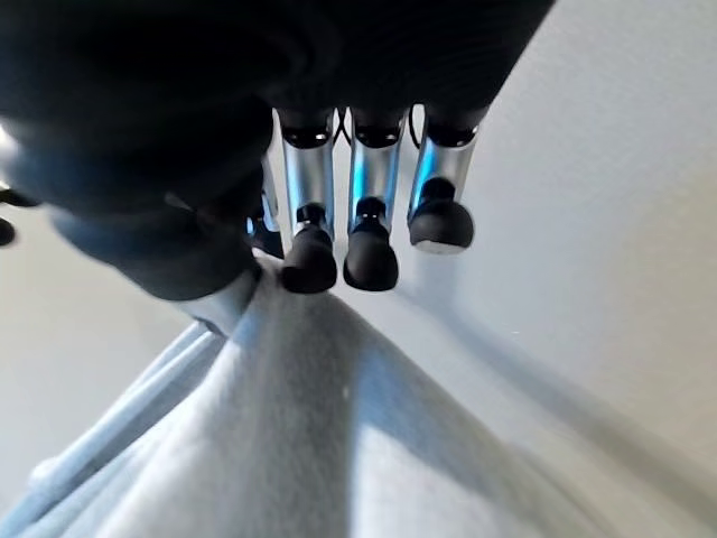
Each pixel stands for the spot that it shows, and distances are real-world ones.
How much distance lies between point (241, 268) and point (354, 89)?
0.182ft

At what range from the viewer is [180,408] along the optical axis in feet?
0.35

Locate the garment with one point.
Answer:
(313, 448)

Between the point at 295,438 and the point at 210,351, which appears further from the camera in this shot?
the point at 210,351

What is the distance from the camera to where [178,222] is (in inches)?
2.89

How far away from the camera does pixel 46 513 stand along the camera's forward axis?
117 mm

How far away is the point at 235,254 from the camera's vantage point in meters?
0.09

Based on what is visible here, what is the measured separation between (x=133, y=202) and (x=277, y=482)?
0.08 meters

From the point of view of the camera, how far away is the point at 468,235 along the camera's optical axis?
11.3cm

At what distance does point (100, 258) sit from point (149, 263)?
10mm

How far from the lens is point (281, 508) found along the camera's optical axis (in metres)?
0.09

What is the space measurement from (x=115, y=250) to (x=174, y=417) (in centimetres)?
5.4

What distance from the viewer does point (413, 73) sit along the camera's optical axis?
0.06 metres

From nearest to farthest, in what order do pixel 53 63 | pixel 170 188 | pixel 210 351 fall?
pixel 53 63 < pixel 170 188 < pixel 210 351

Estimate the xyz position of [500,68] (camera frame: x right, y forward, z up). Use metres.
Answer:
(0.030, 0.067, 0.041)

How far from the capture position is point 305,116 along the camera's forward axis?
0.10m

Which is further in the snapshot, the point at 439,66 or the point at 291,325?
the point at 291,325

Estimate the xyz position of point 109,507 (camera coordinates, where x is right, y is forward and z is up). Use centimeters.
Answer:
(-6.8, 10.4, -6.5)
